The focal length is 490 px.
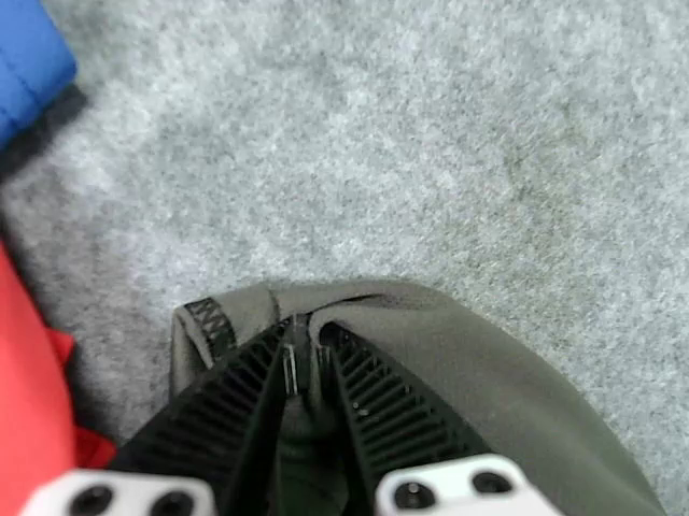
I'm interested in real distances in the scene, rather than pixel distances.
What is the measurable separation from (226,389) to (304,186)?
0.051 metres

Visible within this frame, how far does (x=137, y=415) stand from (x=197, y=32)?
93mm

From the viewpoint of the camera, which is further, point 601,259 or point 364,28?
point 601,259

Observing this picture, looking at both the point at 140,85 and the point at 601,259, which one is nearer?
the point at 140,85

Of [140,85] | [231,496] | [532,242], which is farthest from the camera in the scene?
[532,242]

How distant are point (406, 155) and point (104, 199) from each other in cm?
7.3

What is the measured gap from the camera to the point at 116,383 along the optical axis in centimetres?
12.0

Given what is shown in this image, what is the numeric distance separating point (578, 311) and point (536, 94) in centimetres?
6.3

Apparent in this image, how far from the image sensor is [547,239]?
13.8 cm

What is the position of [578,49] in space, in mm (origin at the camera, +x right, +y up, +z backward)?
(65, 53, -130)

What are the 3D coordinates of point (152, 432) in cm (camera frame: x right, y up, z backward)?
(-3.2, -3.2, -8.7)

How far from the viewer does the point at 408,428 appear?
0.291 ft

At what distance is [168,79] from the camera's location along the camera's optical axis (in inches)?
4.35

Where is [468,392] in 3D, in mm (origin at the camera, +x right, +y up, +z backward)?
(36, -37, -130)

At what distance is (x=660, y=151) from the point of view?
140 mm

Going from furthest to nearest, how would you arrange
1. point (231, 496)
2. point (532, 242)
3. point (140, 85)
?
point (532, 242)
point (140, 85)
point (231, 496)

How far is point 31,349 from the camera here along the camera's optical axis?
0.088 metres

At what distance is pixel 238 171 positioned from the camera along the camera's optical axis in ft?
0.383

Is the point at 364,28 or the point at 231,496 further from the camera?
the point at 364,28

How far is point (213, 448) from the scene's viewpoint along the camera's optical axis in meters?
0.085

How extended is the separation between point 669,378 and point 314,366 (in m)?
0.115

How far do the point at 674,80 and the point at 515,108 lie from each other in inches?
1.93

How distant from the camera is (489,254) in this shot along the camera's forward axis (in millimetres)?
134
